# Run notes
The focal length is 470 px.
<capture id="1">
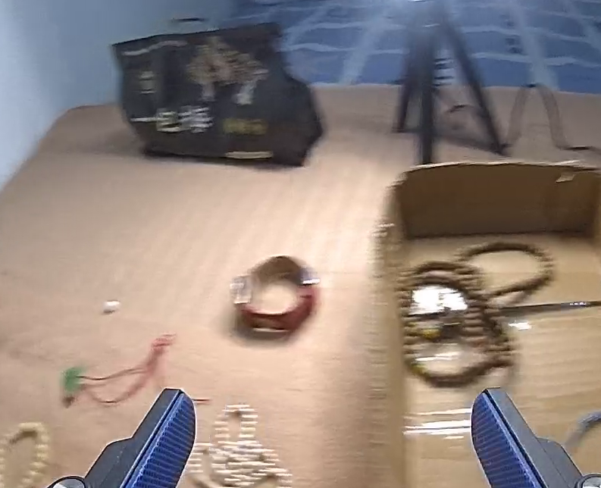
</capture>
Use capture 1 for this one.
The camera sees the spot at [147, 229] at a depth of 44 centimetres.
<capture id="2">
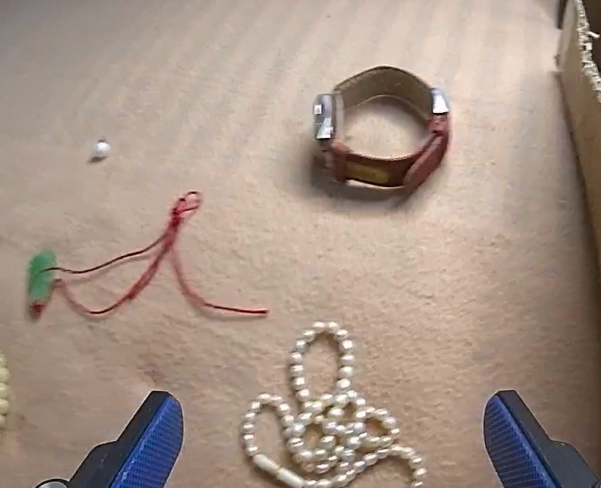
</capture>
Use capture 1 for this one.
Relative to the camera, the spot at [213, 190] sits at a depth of 47 centimetres.
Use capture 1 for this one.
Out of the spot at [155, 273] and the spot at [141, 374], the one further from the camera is the spot at [155, 273].
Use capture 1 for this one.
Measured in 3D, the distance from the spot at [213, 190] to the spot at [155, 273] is 12 centimetres.
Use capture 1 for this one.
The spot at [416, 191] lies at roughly 33 centimetres from the camera.
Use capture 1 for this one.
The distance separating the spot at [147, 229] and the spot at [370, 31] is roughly 60 centimetres.
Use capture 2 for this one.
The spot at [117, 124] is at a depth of 25 centimetres.
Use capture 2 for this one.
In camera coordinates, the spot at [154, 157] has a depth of 23 centimetres.
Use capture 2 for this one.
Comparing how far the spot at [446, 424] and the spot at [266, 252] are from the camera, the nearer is the spot at [446, 424].
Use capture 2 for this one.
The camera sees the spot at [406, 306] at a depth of 16 centimetres.
